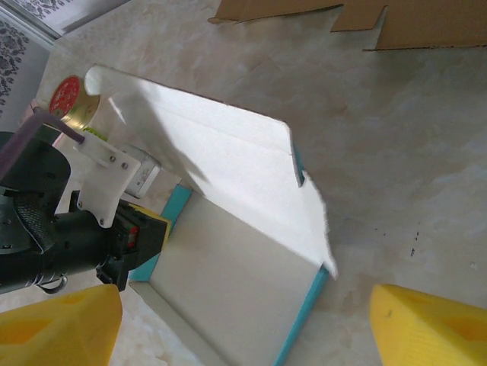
Prompt: Straight-line distance from the fingertips of the gripper to the paper box at x=239, y=274: greater than 100 millimetres?
Response: yes

Prompt: Could you check if the brown cardboard blank at x=415, y=23 is to the left or right of the paper box at x=239, y=274 in this image?
Response: right

Prompt: Which way in the image, up or down, should the robot move the brown cardboard blank at x=415, y=23 to put it at the paper box at x=239, y=274?
Response: down

